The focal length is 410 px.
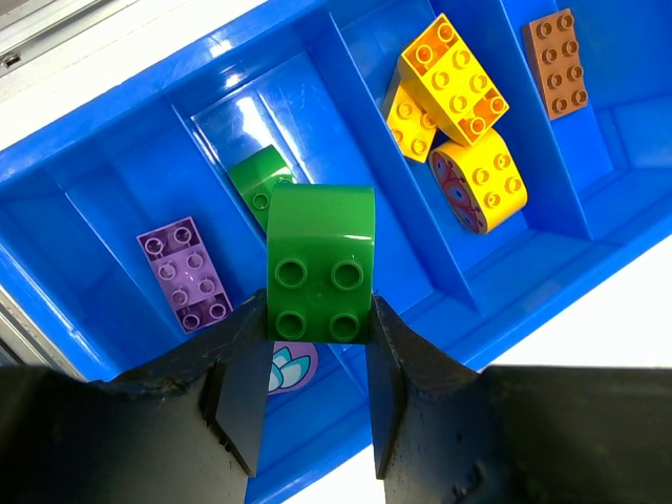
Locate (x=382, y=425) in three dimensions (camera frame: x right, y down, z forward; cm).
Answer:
(1.0, 3.7, 9.0)

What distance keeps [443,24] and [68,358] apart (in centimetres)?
23.2

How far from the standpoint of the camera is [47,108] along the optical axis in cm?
21.9

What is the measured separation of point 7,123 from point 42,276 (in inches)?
4.18

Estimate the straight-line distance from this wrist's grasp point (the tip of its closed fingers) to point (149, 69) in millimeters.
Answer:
109

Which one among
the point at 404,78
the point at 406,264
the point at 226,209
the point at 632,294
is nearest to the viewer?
the point at 404,78

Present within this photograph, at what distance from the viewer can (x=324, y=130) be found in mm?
250

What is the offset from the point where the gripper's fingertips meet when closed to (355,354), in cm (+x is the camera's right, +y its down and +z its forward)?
(1.8, 4.4, 10.5)

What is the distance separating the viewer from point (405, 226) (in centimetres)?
26.8

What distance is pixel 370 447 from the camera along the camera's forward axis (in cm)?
30.8

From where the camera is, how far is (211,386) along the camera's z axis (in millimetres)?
75

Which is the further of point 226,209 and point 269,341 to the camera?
point 226,209

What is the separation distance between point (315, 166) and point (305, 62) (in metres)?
0.06

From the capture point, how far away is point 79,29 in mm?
215

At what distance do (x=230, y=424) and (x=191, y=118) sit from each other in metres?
0.19

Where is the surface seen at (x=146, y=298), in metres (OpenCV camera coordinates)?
(-0.113, 0.026, 0.245)

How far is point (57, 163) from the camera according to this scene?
0.17 m

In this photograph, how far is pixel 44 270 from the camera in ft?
0.56

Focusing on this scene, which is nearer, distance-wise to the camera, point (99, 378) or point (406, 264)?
point (99, 378)

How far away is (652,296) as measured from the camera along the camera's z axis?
343 mm

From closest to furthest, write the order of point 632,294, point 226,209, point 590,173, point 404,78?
point 404,78, point 226,209, point 590,173, point 632,294

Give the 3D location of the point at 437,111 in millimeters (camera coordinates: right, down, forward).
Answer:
(56, -80, 228)

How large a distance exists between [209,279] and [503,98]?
0.20m

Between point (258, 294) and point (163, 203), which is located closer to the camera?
point (258, 294)

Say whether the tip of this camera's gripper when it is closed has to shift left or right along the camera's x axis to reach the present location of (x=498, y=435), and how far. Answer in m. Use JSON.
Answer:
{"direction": "right", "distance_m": 0.020}

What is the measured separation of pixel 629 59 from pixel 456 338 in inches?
7.90

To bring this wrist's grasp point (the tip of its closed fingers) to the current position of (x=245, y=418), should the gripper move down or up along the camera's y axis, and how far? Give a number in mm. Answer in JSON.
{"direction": "down", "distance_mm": 23}
